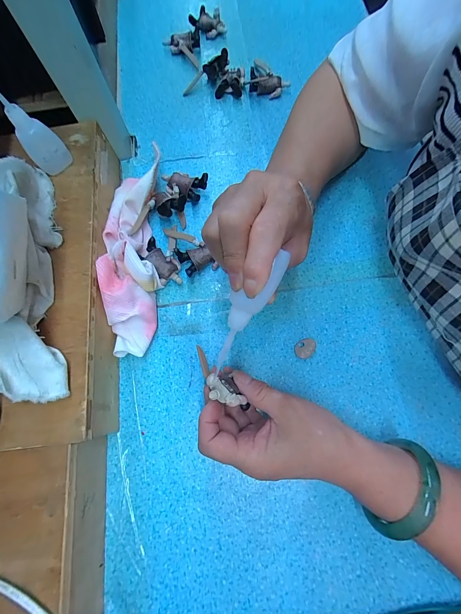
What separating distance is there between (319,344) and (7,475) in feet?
0.98

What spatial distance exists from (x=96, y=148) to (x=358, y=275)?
0.34 m

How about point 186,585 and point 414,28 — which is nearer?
point 414,28

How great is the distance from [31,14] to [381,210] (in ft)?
1.30

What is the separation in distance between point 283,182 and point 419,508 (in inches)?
9.67

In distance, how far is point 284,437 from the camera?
20.4 cm

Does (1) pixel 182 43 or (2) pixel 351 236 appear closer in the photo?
(2) pixel 351 236

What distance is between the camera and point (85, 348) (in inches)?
9.61

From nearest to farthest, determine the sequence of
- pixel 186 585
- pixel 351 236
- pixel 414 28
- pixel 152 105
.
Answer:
pixel 414 28
pixel 186 585
pixel 351 236
pixel 152 105

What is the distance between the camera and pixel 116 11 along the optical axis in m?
0.50

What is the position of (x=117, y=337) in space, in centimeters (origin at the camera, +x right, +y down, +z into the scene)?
(-11.7, 3.2, 28.5)

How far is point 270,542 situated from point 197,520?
6.8 cm

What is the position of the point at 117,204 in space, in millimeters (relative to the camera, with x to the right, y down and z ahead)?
(-132, -120, 321)

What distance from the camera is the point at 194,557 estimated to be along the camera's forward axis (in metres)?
0.24

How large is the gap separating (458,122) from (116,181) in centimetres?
35.6

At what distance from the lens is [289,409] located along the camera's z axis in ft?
0.70

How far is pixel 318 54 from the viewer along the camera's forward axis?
1.434 ft

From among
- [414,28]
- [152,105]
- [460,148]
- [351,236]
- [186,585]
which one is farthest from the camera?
[152,105]

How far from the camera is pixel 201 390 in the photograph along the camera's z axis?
286 mm

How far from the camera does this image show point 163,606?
23.4cm

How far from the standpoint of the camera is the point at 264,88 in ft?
1.31

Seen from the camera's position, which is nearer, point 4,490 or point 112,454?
point 4,490

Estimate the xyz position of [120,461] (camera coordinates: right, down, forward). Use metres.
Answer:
(-0.108, 0.152, 0.271)
